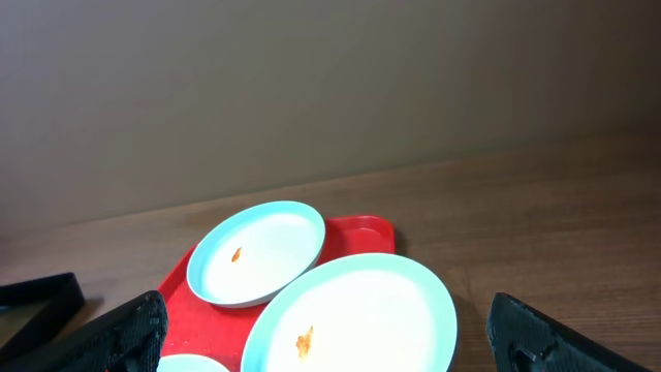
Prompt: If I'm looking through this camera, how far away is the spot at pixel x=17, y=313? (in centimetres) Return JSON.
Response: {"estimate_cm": 46.4}

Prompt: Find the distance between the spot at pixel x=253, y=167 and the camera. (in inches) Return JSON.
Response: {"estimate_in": 25.5}

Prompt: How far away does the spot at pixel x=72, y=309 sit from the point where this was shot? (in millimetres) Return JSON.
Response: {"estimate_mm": 435}

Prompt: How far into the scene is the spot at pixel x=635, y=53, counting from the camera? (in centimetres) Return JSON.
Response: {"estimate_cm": 50.7}

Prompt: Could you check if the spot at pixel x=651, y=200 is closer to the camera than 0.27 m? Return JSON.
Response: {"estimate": false}

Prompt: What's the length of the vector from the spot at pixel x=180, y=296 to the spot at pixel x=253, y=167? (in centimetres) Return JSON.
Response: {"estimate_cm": 29.0}

